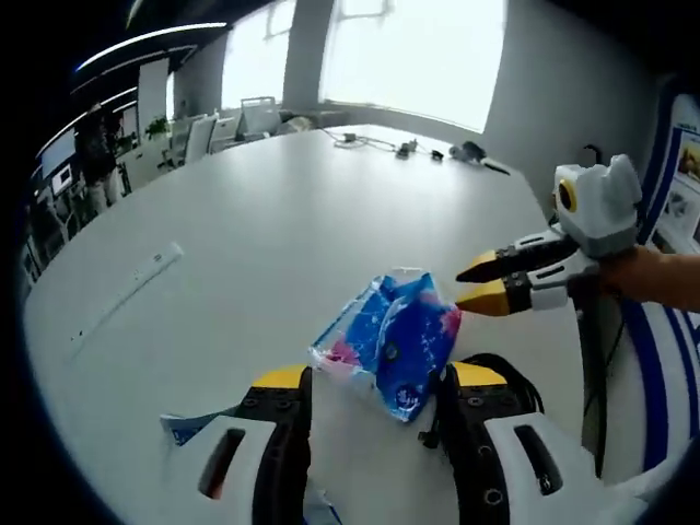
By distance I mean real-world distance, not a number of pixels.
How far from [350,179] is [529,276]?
451 millimetres

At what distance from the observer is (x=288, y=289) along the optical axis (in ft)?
0.80

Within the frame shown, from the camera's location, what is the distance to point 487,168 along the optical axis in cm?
92.8

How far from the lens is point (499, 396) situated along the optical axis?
7.2 cm

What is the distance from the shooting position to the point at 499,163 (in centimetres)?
117.8

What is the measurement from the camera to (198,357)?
161 millimetres

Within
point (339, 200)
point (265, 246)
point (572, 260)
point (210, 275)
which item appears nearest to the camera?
point (572, 260)

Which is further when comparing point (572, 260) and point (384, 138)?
point (384, 138)

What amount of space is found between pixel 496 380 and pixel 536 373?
0.18 metres

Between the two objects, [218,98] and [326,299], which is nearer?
[326,299]

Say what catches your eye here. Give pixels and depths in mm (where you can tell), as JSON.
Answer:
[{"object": "clear ruler", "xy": [132, 290]}, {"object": "white table", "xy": [273, 219], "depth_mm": 348}]

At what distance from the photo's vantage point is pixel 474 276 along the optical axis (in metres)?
0.22

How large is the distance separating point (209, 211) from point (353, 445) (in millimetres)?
436

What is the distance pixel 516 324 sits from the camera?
0.25m

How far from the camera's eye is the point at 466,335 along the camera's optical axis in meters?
0.23

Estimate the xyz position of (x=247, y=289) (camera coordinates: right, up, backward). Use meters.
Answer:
(-0.141, -0.021, -0.234)

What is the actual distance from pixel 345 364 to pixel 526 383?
177mm

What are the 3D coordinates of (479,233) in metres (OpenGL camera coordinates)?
(0.202, 0.069, -0.403)
